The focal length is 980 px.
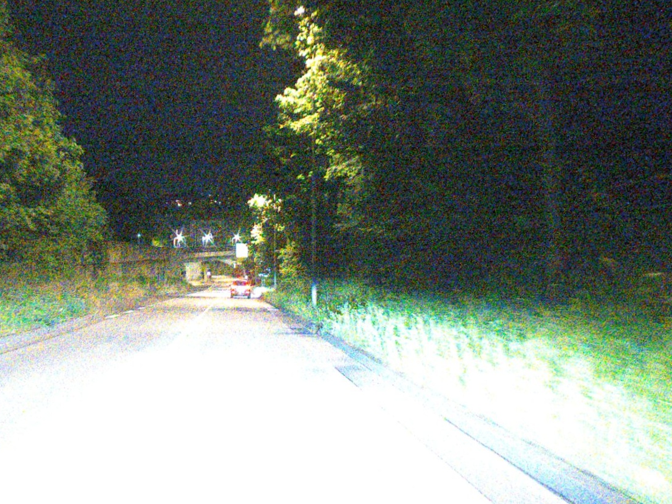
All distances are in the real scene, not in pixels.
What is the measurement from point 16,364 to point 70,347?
4302 millimetres

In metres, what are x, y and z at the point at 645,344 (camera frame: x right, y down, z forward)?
(3.28, 0.94, 10.69)

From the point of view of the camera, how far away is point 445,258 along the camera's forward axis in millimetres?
22259

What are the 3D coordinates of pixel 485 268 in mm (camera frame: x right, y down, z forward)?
(3258, 350, 21705)

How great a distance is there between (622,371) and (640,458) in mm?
4004

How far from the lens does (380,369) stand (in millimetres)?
16261

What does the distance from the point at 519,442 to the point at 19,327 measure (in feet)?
59.1

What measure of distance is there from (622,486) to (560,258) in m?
11.4

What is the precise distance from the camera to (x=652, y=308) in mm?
11819

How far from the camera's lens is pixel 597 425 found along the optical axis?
25.7 feet

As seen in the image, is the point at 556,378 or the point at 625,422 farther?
the point at 556,378

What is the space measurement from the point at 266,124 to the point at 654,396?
43.4 m

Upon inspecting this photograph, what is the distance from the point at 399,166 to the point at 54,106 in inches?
531

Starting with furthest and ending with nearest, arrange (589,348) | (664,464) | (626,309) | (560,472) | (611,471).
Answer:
(626,309) → (589,348) → (560,472) → (611,471) → (664,464)

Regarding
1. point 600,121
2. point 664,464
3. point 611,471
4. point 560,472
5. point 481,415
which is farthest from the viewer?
point 600,121

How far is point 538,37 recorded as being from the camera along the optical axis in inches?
578

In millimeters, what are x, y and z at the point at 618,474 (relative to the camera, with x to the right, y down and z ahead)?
(1890, 1423, 6718)

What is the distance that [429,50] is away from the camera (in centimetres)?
1605

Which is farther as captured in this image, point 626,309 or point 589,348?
point 626,309

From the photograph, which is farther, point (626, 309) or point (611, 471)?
point (626, 309)

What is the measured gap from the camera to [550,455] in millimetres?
7864

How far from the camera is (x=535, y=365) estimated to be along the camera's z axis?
37.5 ft

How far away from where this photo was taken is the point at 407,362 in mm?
14421
